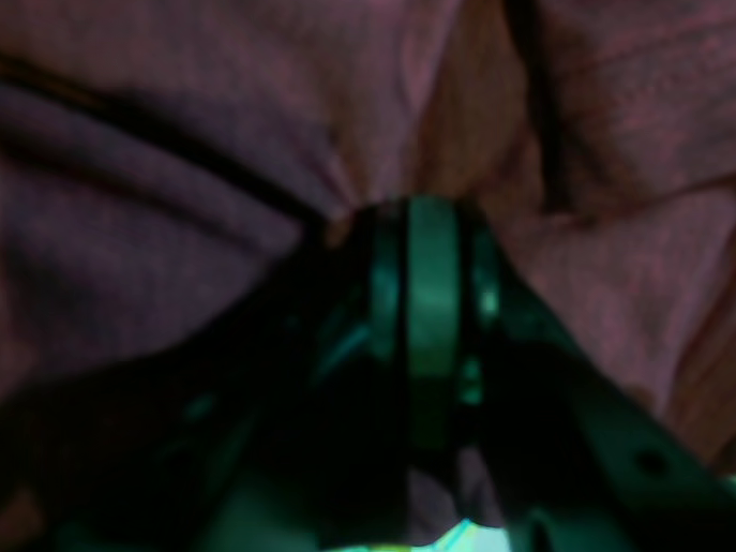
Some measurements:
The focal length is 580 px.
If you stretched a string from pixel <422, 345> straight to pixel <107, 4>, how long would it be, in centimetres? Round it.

7

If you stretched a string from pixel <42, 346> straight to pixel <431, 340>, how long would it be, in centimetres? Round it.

6

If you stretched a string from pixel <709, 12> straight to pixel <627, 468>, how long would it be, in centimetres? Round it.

9

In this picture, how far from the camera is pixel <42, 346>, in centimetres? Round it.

9

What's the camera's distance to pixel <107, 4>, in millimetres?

90

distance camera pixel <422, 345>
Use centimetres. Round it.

9

